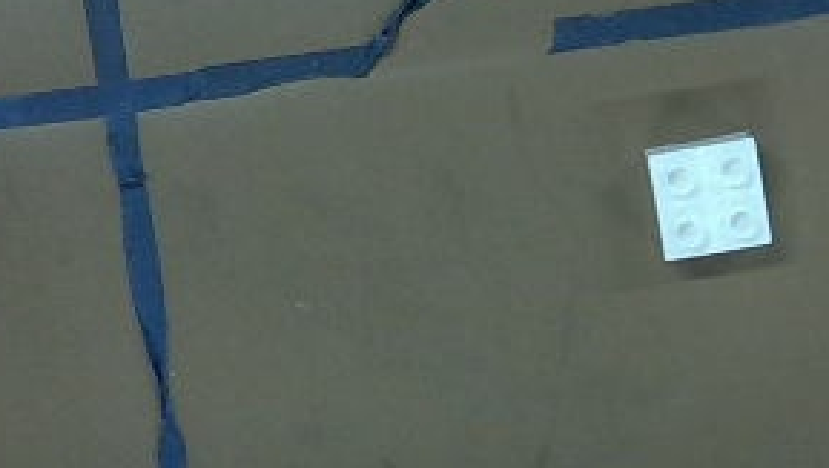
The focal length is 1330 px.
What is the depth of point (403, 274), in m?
0.405
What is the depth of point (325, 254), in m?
0.404
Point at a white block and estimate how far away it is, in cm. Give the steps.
Location: (707, 182)
Endpoints: (700, 142), (718, 250)
Apparent size = √((718 − 700)² + (250 − 142)²) = 109 px
Real size ≈ 3.2 cm
Distance = focal length × real size / apparent size = 1330 × 3.2 / 109 = 39.0 cm
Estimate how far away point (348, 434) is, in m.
0.408
